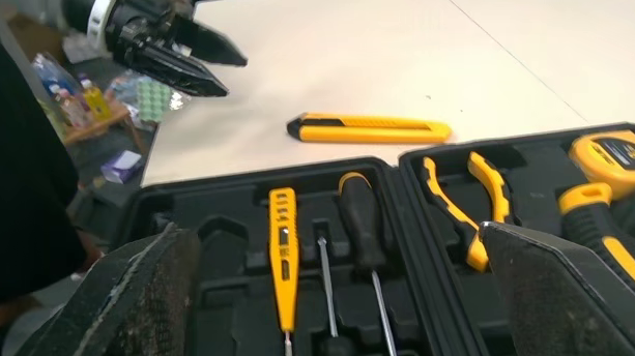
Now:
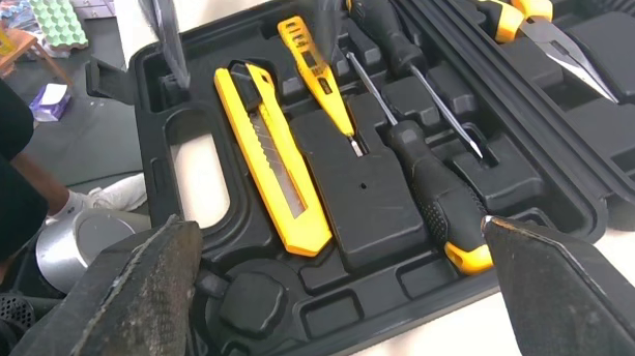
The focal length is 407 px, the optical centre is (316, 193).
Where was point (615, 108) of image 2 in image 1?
out of view
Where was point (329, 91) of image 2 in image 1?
[287, 277]
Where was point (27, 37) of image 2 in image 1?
[123, 110]
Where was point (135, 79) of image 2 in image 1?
[126, 216]
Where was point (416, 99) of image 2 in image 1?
[363, 313]
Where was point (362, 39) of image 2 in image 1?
[337, 229]
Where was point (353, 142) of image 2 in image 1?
[287, 340]
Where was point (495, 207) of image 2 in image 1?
out of view
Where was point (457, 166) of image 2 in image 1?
out of view
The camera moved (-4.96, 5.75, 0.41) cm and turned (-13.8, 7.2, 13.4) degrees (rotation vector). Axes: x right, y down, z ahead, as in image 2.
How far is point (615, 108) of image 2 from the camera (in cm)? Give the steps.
Same point in image 1: out of view, so can't triangulate
Depth by eye ≈ 19.1 cm
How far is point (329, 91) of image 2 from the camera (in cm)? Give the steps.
Same point in image 1: (287, 277)
Lens distortion: small
Corrected for the turn = (287, 277) rotated by (13.8, -7.2, -13.4) degrees = (245, 189)
Disparity in y = 189 - 91 = 98 px
Pixels from centre = 189 - 193 = -4 px
Depth = (focal length · move down - pixels from centre · move ahead) / disparity = (407 · 5.75 - (-4) · 0.41) / 98 = (2340.25 - (-1.64)) / 98 = 2341.89 / 98 = 23.9 cm
